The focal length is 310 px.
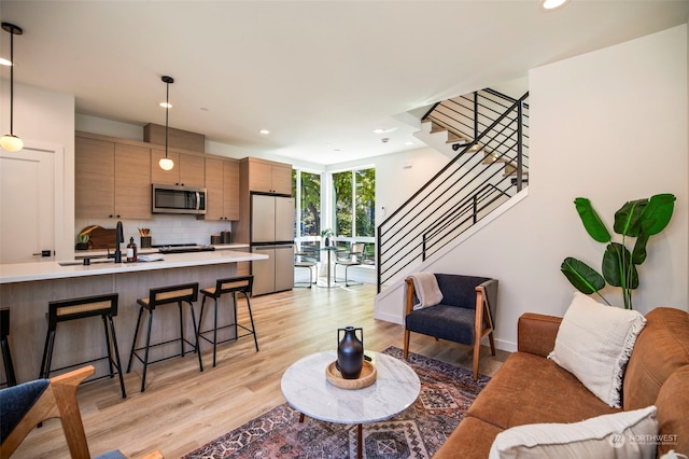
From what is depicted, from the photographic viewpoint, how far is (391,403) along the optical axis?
1.60 m

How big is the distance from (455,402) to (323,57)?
10.3 ft

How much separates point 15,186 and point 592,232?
19.0 feet

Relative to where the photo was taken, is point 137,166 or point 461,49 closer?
point 461,49

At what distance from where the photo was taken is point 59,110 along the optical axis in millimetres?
3631

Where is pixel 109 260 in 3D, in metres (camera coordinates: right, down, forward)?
(-2.36, 0.31, 3.11)

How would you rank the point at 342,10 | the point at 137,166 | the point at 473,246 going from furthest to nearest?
the point at 137,166 → the point at 473,246 → the point at 342,10

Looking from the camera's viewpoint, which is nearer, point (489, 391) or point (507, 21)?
point (489, 391)

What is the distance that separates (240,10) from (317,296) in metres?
4.52

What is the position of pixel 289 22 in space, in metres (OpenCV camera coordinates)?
(-0.42, -1.59, 2.37)

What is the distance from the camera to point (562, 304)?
3029 mm

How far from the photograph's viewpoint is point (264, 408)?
90.7 inches

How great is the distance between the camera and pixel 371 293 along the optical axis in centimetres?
612

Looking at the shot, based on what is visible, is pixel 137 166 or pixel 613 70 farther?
pixel 137 166

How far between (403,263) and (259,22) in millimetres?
5238

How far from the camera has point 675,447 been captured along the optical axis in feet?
2.61

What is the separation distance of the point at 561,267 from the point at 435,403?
1696mm

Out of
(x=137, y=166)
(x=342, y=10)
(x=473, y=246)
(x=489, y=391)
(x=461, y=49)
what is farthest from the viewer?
(x=137, y=166)

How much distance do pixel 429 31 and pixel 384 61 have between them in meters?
0.55

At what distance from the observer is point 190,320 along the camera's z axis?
337 cm

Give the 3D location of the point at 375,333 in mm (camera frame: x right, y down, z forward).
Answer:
(385, 1304, 3887)

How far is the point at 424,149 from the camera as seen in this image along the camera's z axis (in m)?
6.30

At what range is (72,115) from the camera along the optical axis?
372 centimetres
